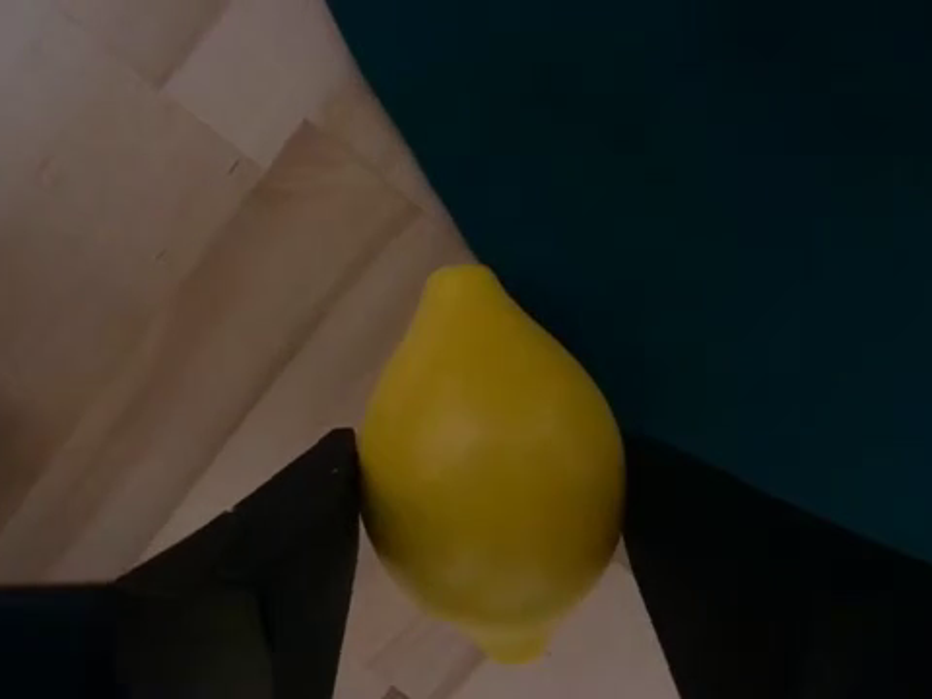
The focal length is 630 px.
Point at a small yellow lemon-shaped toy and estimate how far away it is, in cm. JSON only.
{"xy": [490, 437], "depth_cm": 8.8}
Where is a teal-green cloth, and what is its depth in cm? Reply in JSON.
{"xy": [740, 173], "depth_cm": 11.1}
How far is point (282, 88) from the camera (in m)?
0.112
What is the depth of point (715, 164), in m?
0.110
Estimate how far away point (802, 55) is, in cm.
10.7
